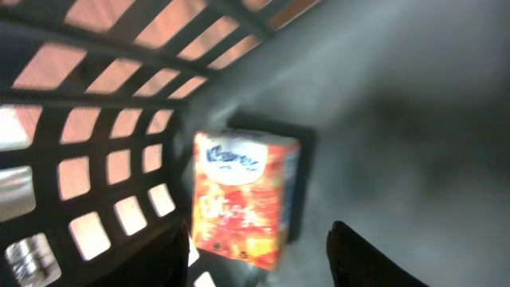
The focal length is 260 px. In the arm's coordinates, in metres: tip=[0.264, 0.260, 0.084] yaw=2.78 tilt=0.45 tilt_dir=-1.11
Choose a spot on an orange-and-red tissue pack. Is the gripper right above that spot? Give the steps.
Orange-and-red tissue pack: pixel (243, 200)
Where the gripper would land: (279, 201)
Error right in the picture ~ -0.019 m
Error up in the picture ~ -0.001 m
Picture right, in the arm's axes = (cos(yaw), sin(yaw)) = (cos(2.78), sin(2.78)) = (-0.935, 0.354)
Picture up, in the arm's axes = (-sin(yaw), cos(yaw)) = (-0.354, -0.935)
Move = error right * picture right + error up * picture up = -0.019 * (-0.935, 0.354) + (-0.001) * (-0.354, -0.935) = (0.018, -0.006) m
Target = tip + move = (0.264, 0.260) + (0.018, -0.006) = (0.282, 0.254) m
Length of the move = sqrt(0.018**2 + (-0.006)**2) = 0.019 m
Lined up (within 0.02 m)? 0.019 < 0.02, so yes
